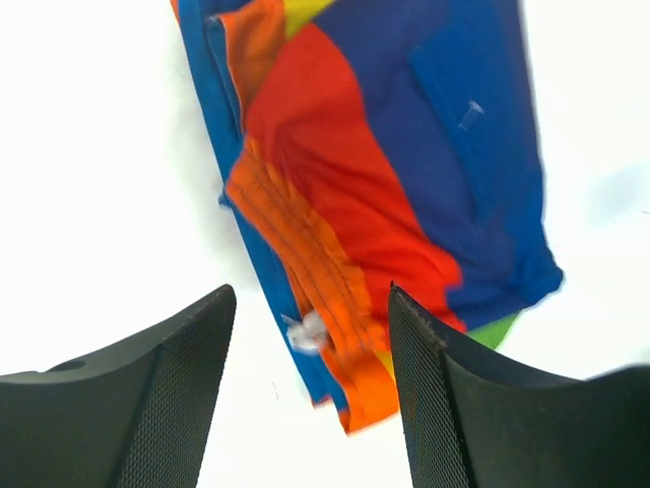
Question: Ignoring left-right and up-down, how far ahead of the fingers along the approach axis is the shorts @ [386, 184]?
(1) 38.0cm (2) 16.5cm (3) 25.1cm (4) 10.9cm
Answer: 4

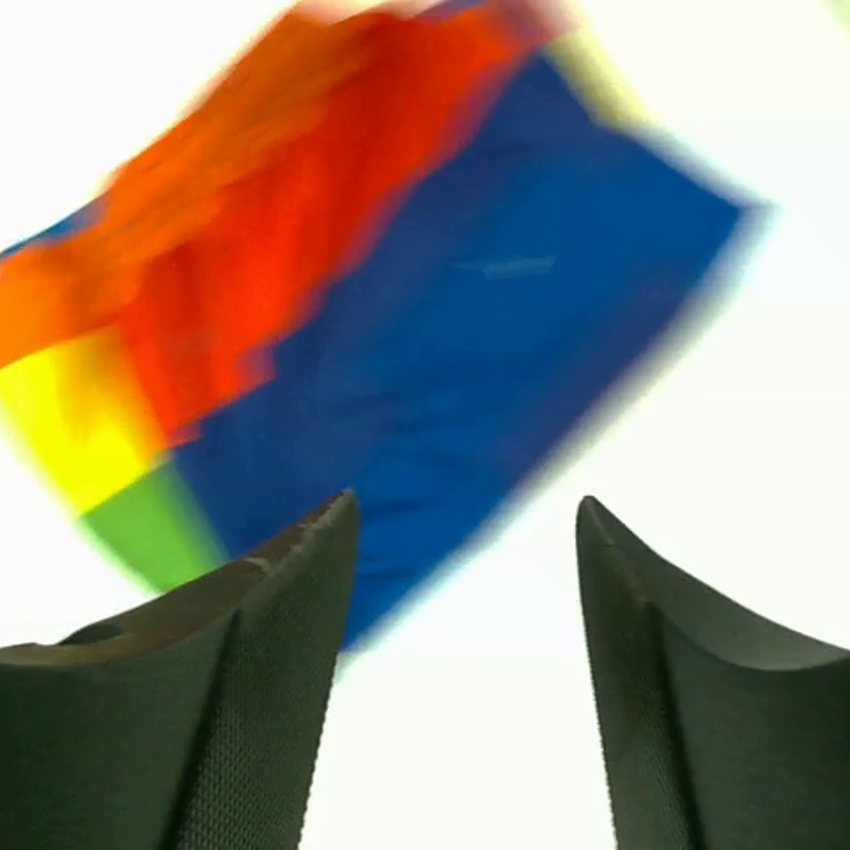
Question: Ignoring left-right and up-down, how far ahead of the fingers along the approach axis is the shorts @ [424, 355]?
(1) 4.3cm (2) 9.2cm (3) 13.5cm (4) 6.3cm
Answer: 3

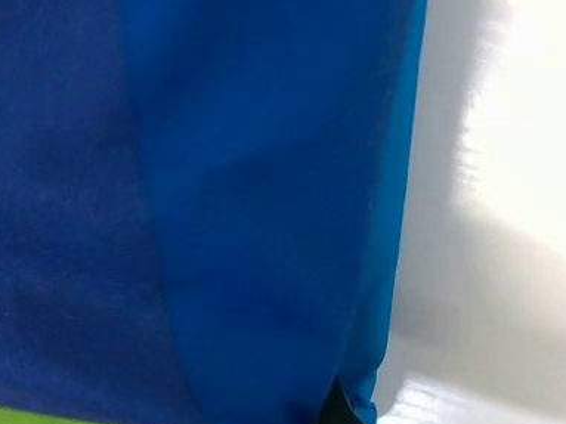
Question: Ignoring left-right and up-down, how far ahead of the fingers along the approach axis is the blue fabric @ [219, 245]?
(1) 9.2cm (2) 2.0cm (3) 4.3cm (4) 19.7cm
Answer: 2

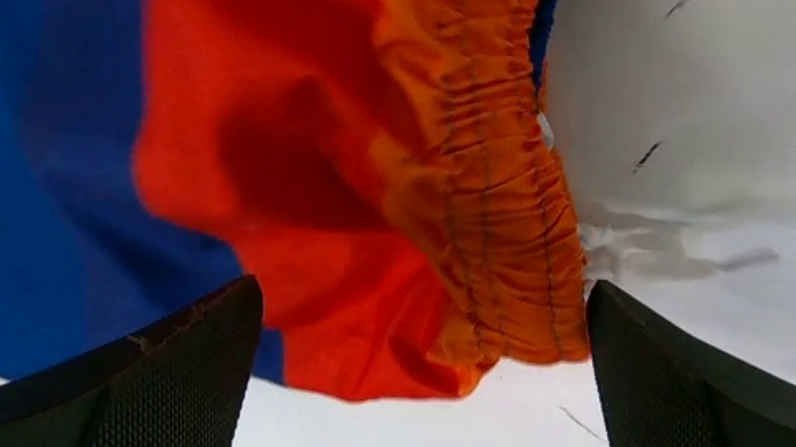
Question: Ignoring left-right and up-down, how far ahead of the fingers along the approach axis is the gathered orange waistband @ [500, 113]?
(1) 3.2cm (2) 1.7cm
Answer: 2

